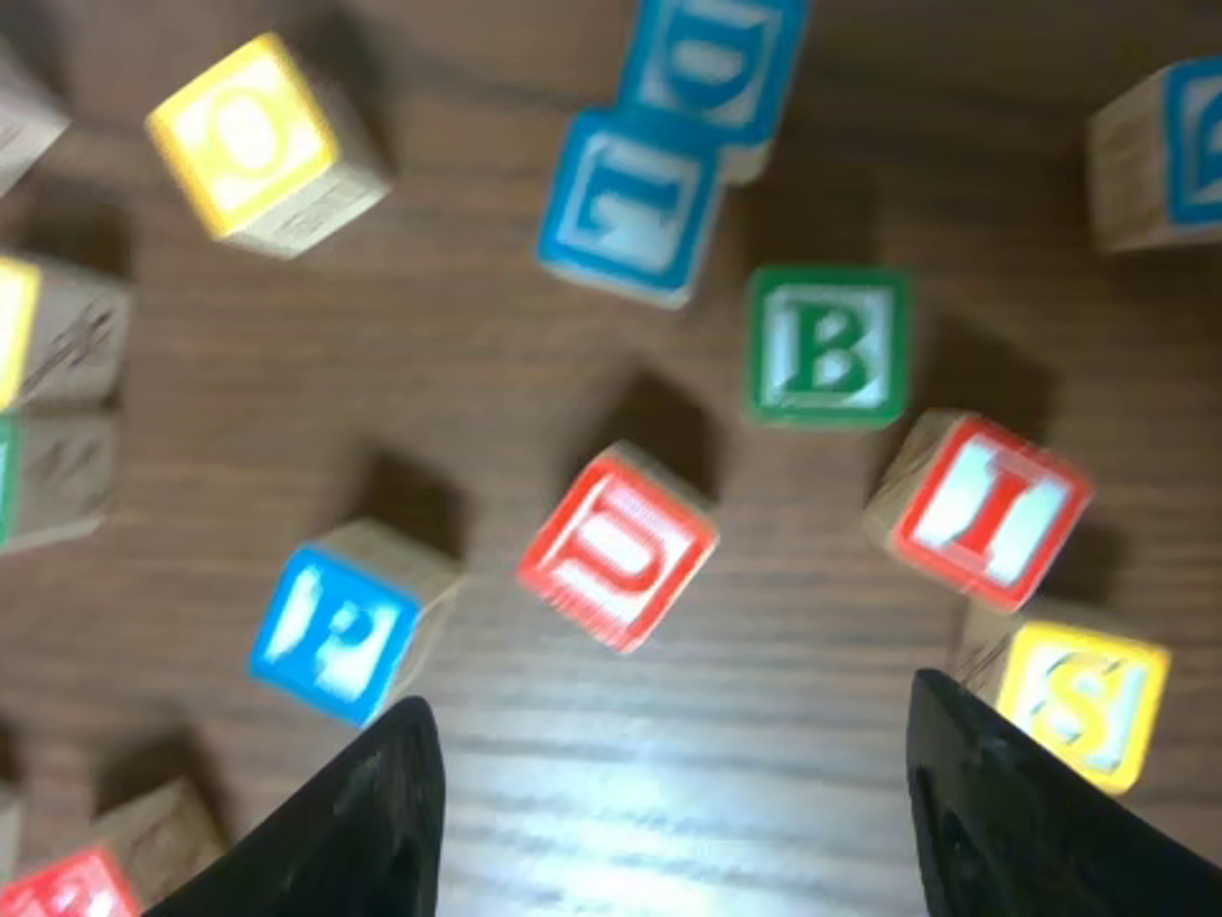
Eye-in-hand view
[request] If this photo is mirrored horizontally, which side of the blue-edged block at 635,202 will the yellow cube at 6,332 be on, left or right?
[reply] right
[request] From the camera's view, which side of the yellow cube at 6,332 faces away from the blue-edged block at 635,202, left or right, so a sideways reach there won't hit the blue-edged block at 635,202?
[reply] left
